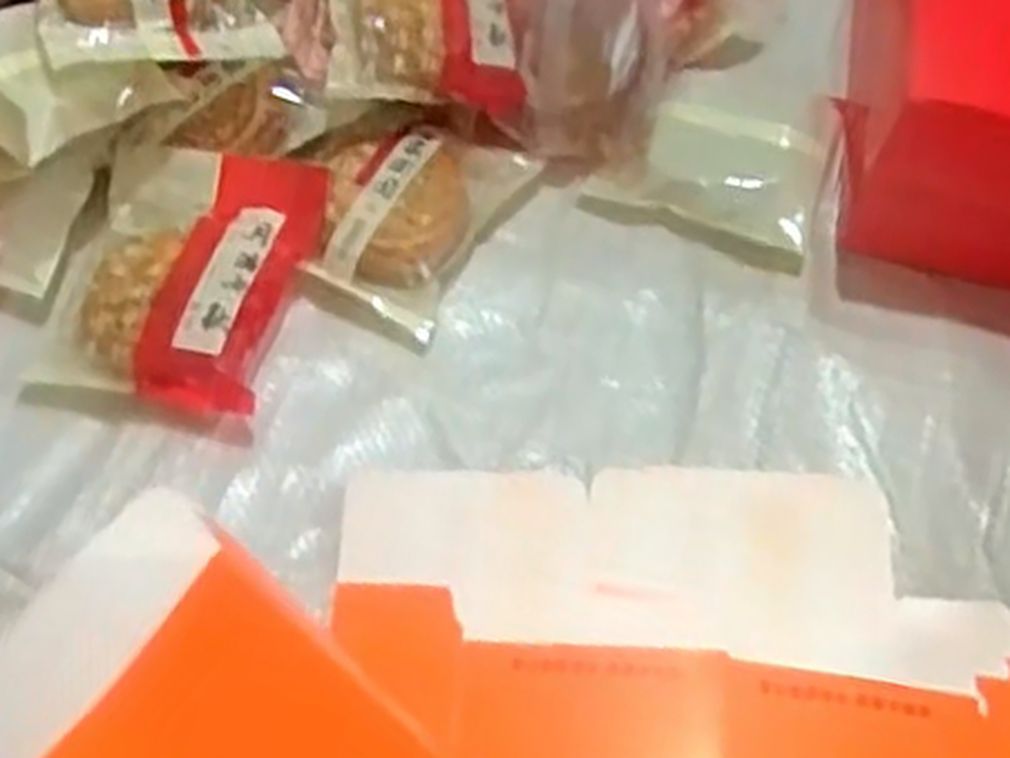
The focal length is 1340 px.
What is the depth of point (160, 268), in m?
0.541
